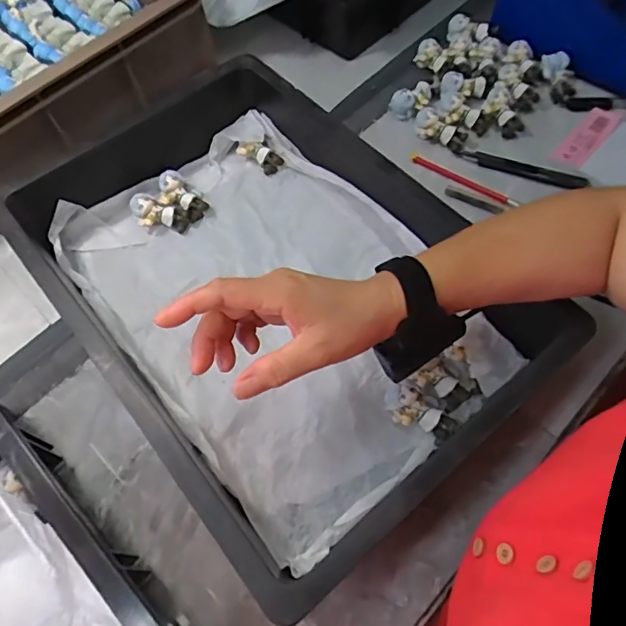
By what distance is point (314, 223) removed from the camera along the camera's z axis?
0.543 meters

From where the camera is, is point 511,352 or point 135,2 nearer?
point 511,352

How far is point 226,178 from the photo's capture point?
56.5cm

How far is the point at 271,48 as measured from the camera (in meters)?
0.613

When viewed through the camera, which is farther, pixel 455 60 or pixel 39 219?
pixel 455 60

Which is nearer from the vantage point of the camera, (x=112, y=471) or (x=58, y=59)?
(x=112, y=471)

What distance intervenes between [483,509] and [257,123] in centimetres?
44.0

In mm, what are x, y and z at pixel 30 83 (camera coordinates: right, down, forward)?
(-300, -244, 539)

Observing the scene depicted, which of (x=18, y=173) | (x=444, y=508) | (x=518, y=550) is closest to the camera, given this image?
(x=518, y=550)

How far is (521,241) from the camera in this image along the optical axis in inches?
13.35

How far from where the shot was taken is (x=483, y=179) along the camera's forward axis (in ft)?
1.712

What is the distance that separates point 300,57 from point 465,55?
19.5 centimetres

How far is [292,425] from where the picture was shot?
1.427ft

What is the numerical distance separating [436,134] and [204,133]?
26.3 cm

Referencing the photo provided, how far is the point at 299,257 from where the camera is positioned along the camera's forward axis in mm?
526

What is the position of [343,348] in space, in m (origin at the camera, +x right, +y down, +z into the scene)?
(0.019, 0.022, 0.313)

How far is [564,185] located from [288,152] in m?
0.283

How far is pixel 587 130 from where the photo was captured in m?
0.508

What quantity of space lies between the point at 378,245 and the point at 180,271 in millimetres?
204

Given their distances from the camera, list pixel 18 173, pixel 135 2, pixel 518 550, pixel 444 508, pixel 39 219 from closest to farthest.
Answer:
1. pixel 518 550
2. pixel 444 508
3. pixel 39 219
4. pixel 18 173
5. pixel 135 2

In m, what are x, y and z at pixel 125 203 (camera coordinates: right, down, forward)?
(-0.200, -0.117, 0.542)

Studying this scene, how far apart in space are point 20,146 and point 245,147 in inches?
9.14

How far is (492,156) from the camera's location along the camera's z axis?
521 mm
